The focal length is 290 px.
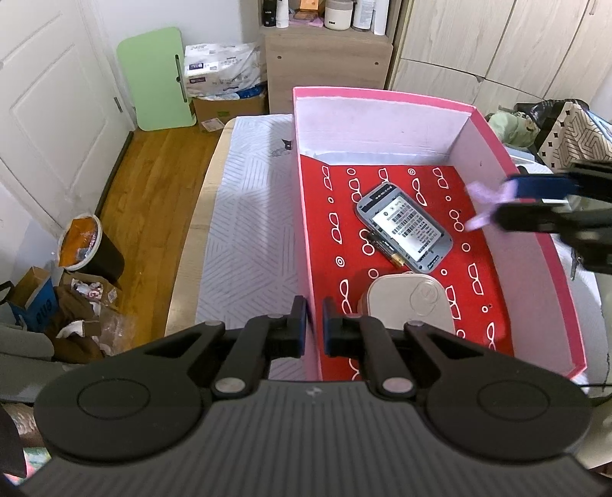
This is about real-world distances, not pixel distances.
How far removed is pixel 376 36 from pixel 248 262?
3.319 ft

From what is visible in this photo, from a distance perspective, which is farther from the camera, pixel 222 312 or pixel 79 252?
pixel 79 252

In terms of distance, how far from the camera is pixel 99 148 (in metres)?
1.079

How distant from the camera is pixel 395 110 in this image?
0.910 feet

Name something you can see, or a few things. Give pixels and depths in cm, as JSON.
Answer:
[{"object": "green board", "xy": [157, 80], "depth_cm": 116.0}, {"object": "white patterned bedsheet", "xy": [249, 213], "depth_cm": 30.0}, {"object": "barcode label", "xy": [405, 227], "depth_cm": 27.2}, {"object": "pink box", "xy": [382, 94], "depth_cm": 26.3}, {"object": "beige lidded container", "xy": [409, 301], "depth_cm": 19.8}, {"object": "bin", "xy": [89, 249], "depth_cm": 77.1}]

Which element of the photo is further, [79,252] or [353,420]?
[79,252]

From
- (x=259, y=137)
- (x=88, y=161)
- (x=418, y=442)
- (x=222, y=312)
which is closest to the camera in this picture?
(x=418, y=442)

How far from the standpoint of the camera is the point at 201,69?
977mm

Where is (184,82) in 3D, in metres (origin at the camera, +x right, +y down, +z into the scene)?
(-0.575, -0.674, 1.024)

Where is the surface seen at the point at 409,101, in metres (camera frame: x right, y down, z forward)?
(0.098, -0.143, 0.268)

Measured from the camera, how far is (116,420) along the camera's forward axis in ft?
0.132

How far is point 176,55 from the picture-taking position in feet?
3.508

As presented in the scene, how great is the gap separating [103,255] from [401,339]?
1.119 meters

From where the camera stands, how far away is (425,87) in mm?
972

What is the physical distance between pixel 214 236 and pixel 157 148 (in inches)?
55.12

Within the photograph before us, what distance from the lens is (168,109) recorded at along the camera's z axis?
1329mm

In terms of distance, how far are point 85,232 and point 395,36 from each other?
1.317 m

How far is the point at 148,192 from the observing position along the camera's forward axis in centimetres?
120.4
